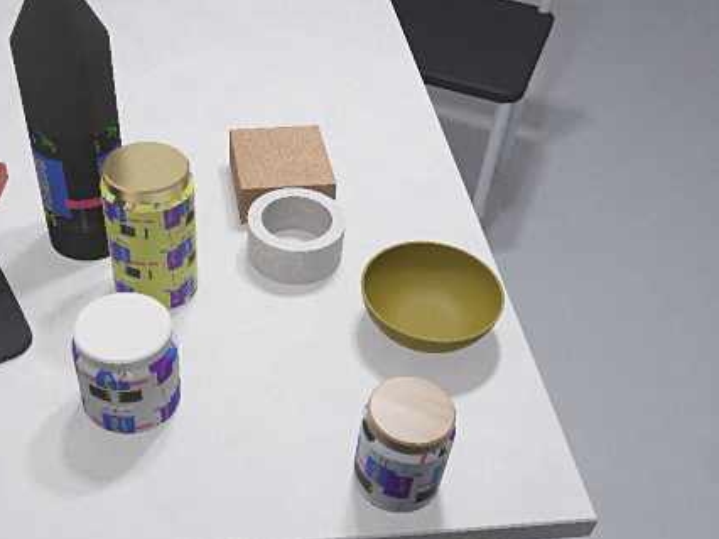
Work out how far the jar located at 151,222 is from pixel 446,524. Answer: 37 centimetres
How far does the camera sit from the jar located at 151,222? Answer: 76 centimetres
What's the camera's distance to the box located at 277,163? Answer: 97 centimetres
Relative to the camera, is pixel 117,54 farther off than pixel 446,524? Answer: yes
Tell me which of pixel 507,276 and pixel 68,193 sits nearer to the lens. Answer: pixel 68,193
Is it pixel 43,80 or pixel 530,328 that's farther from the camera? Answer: pixel 530,328
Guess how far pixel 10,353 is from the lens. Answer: 78 centimetres
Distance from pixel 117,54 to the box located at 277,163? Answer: 39 centimetres
